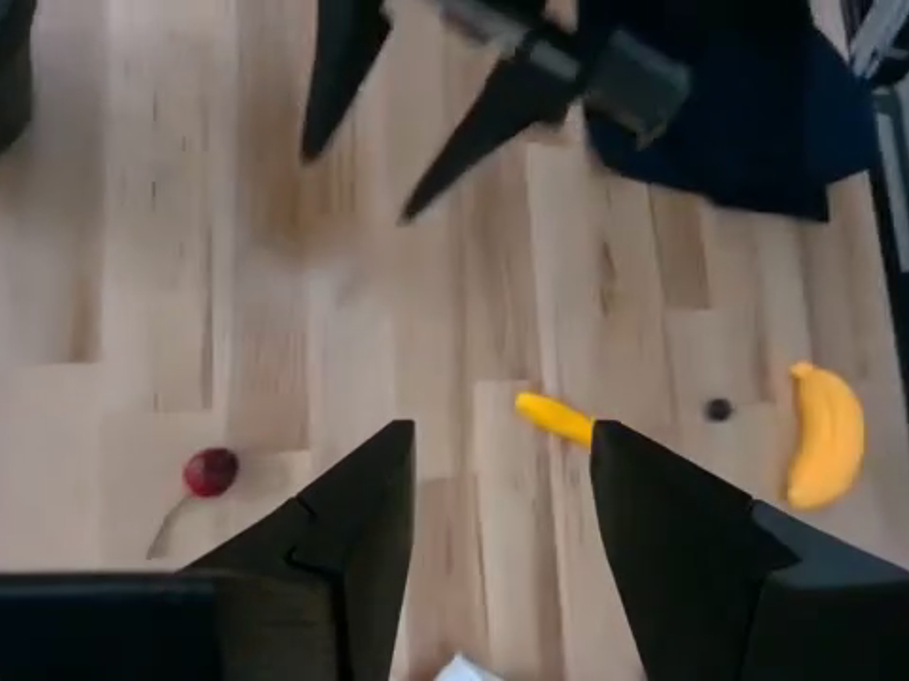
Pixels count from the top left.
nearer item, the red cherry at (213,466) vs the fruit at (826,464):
the red cherry
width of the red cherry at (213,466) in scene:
0.022 m
